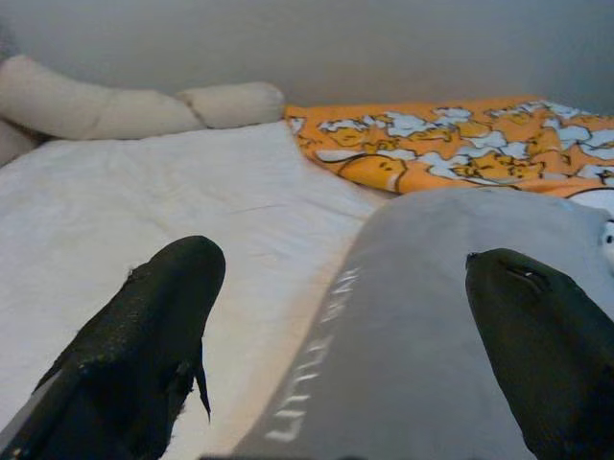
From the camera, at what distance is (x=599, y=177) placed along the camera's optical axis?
0.700m

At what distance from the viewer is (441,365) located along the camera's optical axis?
225mm

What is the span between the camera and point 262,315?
1.461ft

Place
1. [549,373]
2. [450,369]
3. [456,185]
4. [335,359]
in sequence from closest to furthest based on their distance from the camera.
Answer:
[549,373]
[450,369]
[335,359]
[456,185]

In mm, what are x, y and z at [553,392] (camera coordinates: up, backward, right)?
(-28, -69, 43)

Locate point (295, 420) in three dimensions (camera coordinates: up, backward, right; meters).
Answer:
(-0.112, -0.235, -0.008)

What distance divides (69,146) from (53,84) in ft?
0.545

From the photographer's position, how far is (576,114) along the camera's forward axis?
3.602 ft

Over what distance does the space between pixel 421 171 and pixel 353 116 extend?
500 mm

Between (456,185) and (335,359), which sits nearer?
(335,359)

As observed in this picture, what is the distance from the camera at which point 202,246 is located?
0.309 ft

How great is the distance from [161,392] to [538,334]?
0.226ft

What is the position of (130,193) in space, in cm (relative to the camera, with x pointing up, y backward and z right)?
(7.4, -75.3, -34.1)

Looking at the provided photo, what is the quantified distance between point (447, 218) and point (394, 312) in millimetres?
124

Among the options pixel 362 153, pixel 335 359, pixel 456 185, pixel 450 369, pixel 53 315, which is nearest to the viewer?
pixel 450 369

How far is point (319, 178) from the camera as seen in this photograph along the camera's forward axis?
2.585 feet

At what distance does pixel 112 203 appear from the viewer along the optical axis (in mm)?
718

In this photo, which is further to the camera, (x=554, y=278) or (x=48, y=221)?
(x=48, y=221)

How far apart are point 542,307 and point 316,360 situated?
0.690 feet

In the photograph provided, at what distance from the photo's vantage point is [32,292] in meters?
0.498

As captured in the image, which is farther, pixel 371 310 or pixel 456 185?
pixel 456 185

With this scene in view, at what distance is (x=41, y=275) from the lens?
0.529 m

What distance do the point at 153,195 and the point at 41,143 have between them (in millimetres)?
567
